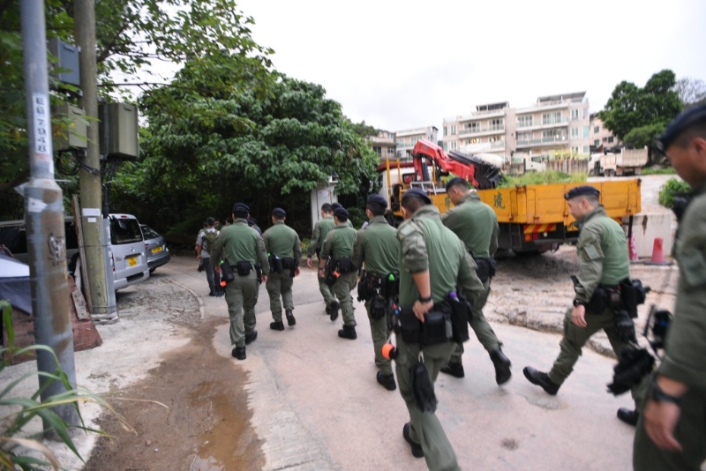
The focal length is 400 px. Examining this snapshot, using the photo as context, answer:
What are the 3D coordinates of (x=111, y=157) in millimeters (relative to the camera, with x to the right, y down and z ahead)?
(-3654, -1182, 6066)

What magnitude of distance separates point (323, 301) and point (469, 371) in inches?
149

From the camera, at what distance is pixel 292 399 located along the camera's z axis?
3600 millimetres

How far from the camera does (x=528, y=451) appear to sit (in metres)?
2.65

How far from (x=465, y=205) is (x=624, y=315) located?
1614 mm

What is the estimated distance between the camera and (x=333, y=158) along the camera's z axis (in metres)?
12.3

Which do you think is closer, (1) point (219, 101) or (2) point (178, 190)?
(1) point (219, 101)

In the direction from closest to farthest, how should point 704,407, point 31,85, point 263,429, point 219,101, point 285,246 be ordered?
point 704,407 → point 31,85 → point 263,429 → point 285,246 → point 219,101

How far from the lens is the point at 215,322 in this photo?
631cm

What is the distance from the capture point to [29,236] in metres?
2.54

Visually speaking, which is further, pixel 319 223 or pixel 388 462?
pixel 319 223

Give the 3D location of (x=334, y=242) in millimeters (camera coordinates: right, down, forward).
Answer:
(-245, 101, 5422)

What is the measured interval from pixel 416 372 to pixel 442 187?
8.13m

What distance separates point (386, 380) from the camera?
3.69 m

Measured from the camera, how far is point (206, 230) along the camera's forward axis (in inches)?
320

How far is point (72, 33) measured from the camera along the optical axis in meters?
5.92

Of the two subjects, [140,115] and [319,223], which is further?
[140,115]

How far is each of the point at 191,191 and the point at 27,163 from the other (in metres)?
13.4

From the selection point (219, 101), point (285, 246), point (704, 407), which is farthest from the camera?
point (219, 101)

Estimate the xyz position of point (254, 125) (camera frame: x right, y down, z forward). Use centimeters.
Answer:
(-185, -206, 753)

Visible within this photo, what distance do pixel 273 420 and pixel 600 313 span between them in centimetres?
264

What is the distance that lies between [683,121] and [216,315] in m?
6.55

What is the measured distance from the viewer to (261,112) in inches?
485
